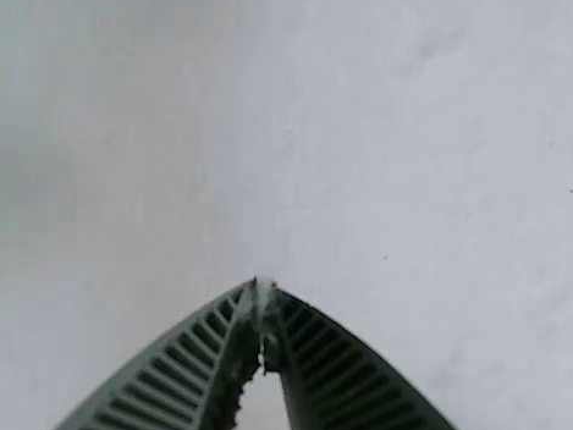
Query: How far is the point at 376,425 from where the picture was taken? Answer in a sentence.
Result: In camera coordinates, the point at 376,425 has a depth of 88 mm.
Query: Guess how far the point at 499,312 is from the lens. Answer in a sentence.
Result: Looking through the camera, the point at 499,312 is about 212 mm away.
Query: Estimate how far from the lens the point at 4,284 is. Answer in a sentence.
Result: From the lens, the point at 4,284 is about 209 mm away.
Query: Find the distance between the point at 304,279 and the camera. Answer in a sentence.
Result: From the lens, the point at 304,279 is about 209 mm away.
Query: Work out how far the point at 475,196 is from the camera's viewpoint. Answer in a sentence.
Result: The point at 475,196 sits 203 mm from the camera.
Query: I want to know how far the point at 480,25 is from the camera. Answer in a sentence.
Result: The photo places the point at 480,25 at a depth of 189 mm.
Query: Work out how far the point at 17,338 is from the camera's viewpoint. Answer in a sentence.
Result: The point at 17,338 is at a depth of 214 mm.
